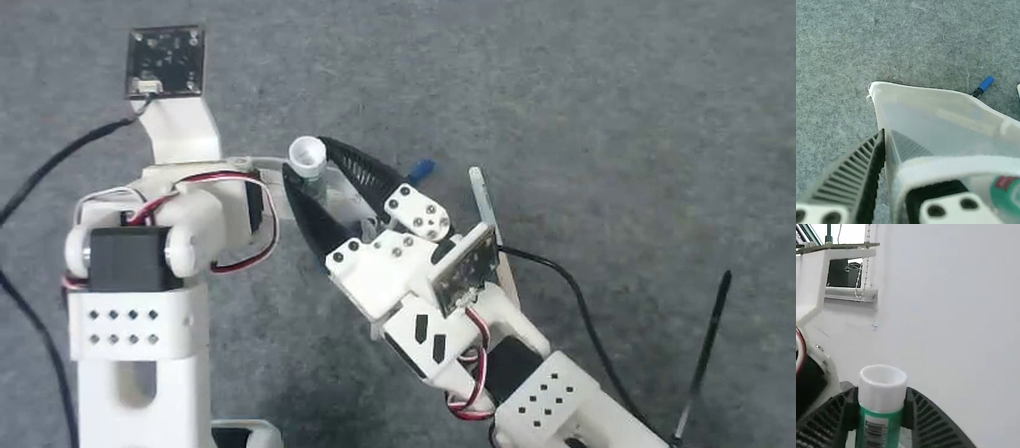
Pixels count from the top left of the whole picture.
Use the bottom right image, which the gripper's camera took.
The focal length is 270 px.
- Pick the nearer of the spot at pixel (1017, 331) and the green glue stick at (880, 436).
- the green glue stick at (880, 436)
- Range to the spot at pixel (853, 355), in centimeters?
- 77.1 cm
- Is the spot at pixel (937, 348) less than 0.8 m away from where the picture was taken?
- yep
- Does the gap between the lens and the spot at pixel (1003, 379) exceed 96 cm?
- nope
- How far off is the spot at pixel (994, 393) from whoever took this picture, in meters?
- 0.493 m
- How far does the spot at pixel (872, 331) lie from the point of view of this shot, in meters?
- 0.712 m
